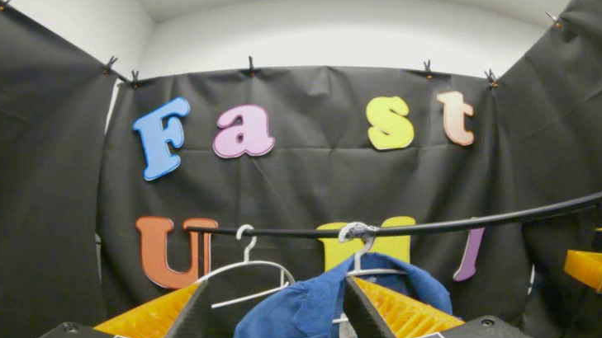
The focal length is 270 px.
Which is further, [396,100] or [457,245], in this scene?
[396,100]

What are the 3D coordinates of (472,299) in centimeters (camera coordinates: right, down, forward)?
(59.1, 49.5, 64.1)

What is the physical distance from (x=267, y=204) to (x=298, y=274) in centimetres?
26.8

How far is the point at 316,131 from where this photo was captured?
920mm

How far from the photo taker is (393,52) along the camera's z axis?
1.543 meters

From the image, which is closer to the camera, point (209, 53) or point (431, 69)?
point (431, 69)

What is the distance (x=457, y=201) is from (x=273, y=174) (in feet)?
2.080

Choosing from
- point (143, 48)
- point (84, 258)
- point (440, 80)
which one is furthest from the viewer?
point (143, 48)

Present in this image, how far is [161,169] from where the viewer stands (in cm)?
83.9

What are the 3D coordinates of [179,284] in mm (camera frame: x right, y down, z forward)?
(-396, 445, 735)

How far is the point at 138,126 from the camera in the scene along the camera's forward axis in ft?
2.927

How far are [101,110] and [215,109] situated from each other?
0.497 meters

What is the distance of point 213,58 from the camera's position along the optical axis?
68.80 inches

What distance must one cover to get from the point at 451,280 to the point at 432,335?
2.766ft

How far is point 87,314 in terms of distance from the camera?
0.529 meters

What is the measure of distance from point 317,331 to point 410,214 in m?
0.596

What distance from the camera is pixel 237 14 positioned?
193.5 centimetres

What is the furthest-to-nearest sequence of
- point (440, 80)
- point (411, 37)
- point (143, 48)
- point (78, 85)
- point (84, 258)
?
point (143, 48) > point (411, 37) > point (440, 80) > point (78, 85) > point (84, 258)

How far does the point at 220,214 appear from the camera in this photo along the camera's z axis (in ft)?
2.675

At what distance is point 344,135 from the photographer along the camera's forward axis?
3.004 feet

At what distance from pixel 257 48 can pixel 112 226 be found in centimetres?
162.3

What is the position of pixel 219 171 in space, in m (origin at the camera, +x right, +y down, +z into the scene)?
(-0.274, 0.012, 0.856)

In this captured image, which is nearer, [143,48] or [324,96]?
[324,96]
